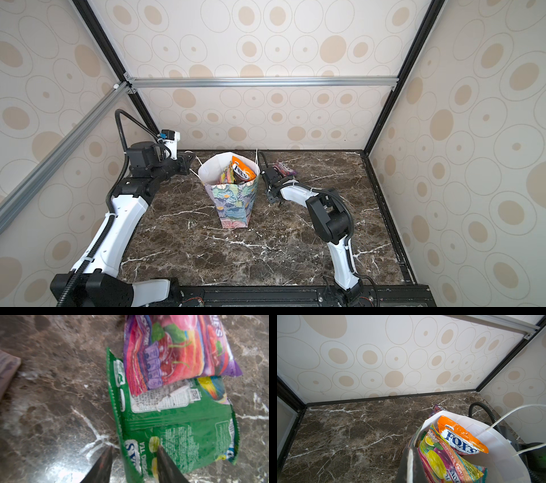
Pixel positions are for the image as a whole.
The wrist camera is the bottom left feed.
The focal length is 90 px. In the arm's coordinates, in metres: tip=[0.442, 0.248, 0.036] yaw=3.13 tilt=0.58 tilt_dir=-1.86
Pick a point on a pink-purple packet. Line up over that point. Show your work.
Pink-purple packet: at (174, 348)
Spot straight below the gripper: (133, 451)
Offset right in the image ≈ 0.027 m
Offset up in the image ≈ 0.084 m
Image right, in the arm's axes = (cos(yaw), sin(yaw)) = (cos(3.13), sin(3.13)) = (-1.000, 0.012)
Image up, in the arm's axes = (-sin(yaw), cos(yaw)) = (-0.012, -1.000)
Move = offset right × image right + offset up × image up = 0.027 × (-1.000, 0.012) + 0.084 × (-0.012, -1.000) = (-0.028, -0.084) m
New position = tip + move = (0.442, 0.248) + (-0.028, -0.084) = (0.414, 0.164) m
Distance to move = √((-0.028)² + (-0.084)²) = 0.089 m
Already lined up (within 0.02 m)? 0.089 ≥ 0.02, so no
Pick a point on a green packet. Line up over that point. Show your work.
Green packet: at (181, 425)
Spot straight below the gripper: (133, 451)
Offset right in the image ≈ 0.045 m
Offset up in the image ≈ 0.025 m
Image right, in the arm's axes = (cos(yaw), sin(yaw)) = (cos(3.13), sin(3.13)) = (-1.000, 0.012)
Image up, in the arm's axes = (-sin(yaw), cos(yaw)) = (-0.012, -1.000)
Move = offset right × image right + offset up × image up = 0.045 × (-1.000, 0.012) + 0.025 × (-0.012, -1.000) = (-0.045, -0.024) m
New position = tip + move = (0.442, 0.248) + (-0.045, -0.024) = (0.397, 0.224) m
Distance to move = √((-0.045)² + (-0.024)²) = 0.051 m
Already lined up (within 0.02 m)? 0.051 ≥ 0.02, so no
